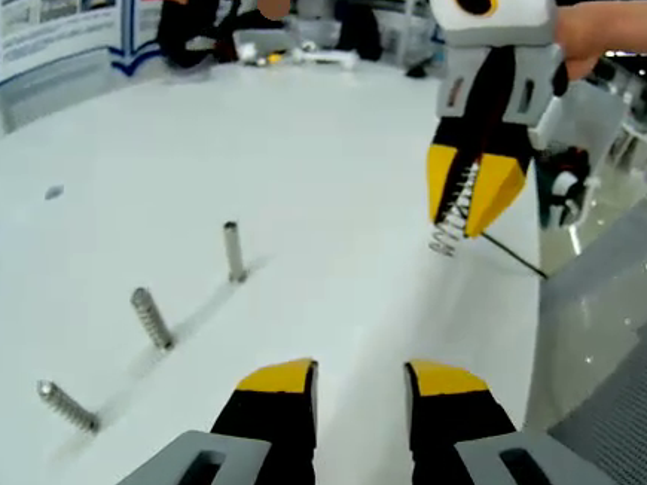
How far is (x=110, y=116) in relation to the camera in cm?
58.0

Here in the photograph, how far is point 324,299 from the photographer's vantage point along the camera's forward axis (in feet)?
0.860

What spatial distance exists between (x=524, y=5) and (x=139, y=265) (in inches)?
14.07

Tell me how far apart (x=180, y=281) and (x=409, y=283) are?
0.680 ft

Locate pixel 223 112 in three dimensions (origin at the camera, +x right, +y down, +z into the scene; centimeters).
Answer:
(-21.8, -27.0, 60.8)

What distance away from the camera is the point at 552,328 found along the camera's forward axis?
0.250m

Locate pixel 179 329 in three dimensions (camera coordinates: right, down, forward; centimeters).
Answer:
(-11.3, 6.9, 22.3)

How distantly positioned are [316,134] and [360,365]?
1.419ft

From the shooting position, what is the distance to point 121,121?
1.827 ft

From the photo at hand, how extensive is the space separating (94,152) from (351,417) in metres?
0.559

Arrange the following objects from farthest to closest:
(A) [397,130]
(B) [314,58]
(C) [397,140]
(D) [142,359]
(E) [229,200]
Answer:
(B) [314,58], (A) [397,130], (C) [397,140], (E) [229,200], (D) [142,359]

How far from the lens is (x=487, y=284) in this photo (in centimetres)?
28.6

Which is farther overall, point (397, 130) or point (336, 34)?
point (336, 34)

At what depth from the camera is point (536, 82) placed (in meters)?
0.133

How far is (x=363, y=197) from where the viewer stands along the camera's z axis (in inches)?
15.42

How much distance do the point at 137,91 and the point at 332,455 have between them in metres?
1.012

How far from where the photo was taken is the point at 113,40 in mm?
1404

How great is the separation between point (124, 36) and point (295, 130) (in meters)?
1.934

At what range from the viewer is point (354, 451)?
0.544 ft

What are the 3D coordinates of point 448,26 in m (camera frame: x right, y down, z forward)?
(0.077, -0.137, 0.154)

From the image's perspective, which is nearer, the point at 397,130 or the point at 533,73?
the point at 533,73

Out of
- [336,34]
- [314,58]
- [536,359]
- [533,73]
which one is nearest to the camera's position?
[533,73]

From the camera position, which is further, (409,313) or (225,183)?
(225,183)
